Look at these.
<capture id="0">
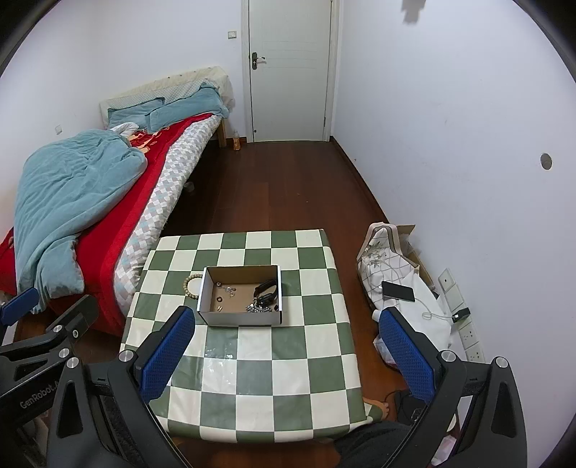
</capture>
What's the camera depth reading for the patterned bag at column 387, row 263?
Looks like 91.4cm.
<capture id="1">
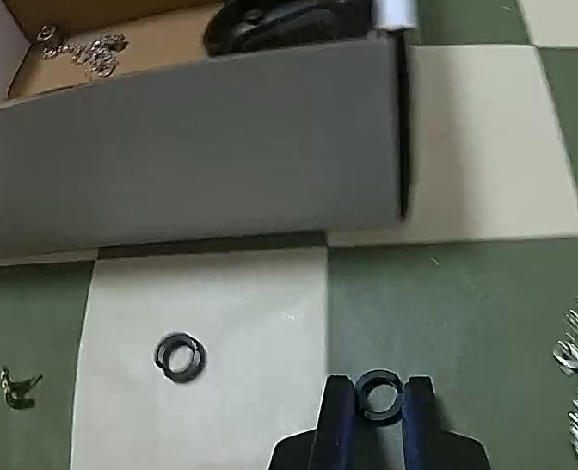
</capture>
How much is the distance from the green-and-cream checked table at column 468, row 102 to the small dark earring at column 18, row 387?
I get 17.4cm.
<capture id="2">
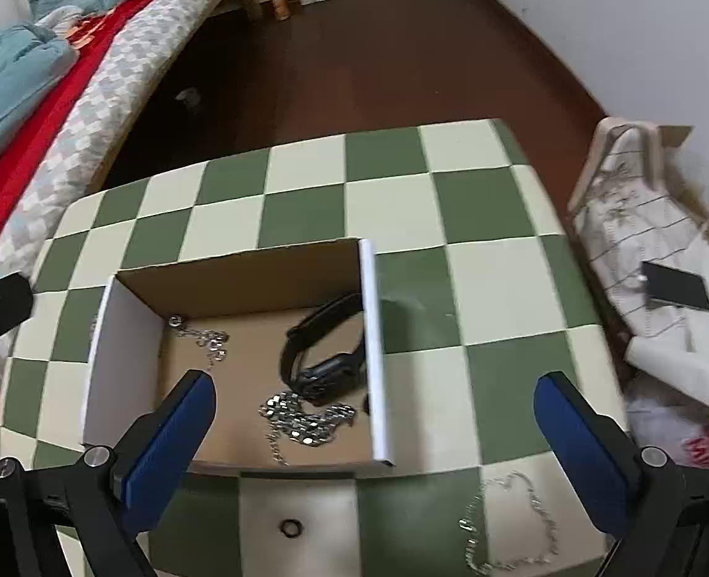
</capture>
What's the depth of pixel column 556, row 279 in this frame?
Roughly 25.5cm.
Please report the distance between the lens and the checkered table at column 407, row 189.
The checkered table at column 407, row 189 sits about 31.7cm away.
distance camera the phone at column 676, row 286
It's about 45.6cm away.
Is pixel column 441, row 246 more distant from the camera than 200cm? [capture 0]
no
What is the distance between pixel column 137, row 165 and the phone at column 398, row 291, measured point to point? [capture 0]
approx 129.0cm
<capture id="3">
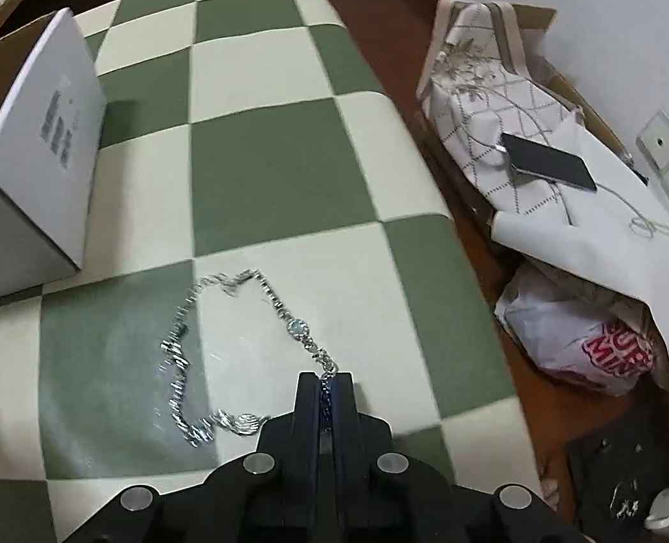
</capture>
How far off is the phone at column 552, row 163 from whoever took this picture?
Around 49.0cm.
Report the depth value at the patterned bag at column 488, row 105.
Its depth is about 53.2cm.
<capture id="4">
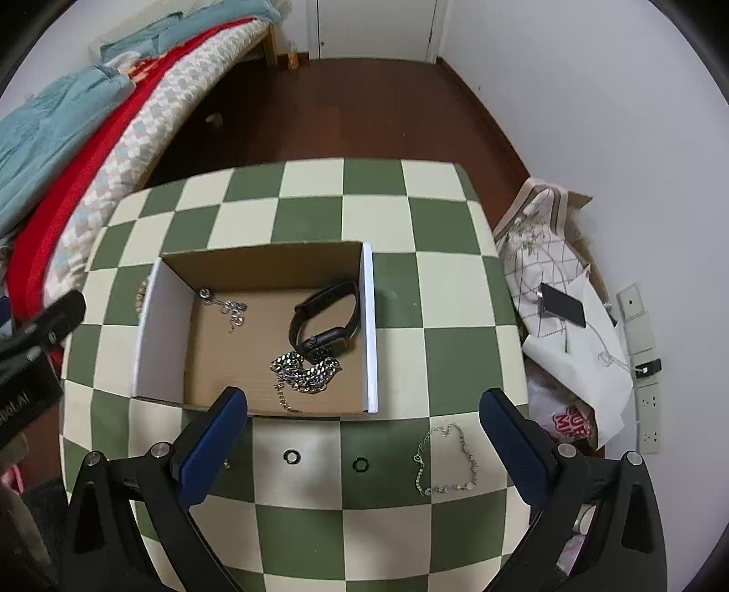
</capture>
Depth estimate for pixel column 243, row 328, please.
It's 24.3cm away.
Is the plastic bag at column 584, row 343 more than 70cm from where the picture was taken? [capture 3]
no
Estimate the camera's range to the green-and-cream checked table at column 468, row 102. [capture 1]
Looks like 16.5cm.
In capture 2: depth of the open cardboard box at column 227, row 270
It's roughly 23.0cm from the lens.
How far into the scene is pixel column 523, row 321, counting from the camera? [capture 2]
Somewhere near 24.4cm.
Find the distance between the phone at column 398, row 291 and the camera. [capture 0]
Looks like 80.9cm.
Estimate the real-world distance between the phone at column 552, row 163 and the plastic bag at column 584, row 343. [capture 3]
Somewhere around 25.4cm.
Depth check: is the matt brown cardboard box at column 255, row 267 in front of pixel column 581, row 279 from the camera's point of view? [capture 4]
yes
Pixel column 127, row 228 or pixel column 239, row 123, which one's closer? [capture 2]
Pixel column 127, row 228, by the look of it.
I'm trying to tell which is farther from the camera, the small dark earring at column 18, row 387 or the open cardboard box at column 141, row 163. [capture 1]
Probably the small dark earring.
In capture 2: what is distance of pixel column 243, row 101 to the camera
That's 122.0cm.
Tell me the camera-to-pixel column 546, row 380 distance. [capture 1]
Depth: 12.0cm.
